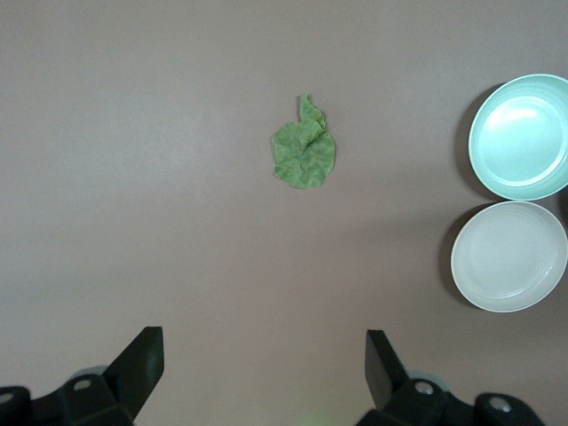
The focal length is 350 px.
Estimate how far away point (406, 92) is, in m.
0.56
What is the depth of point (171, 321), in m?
0.63
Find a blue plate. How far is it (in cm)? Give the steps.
Location: (519, 128)
Edge pixels: (518, 78), (518, 200)
Size in pixels = 200 − 78 = 122 px
True size ≈ 19.2 cm
Depth = focal length × true size / size in pixels = 350 × 19.2 / 122 = 55.1 cm
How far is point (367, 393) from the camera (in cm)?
65.7
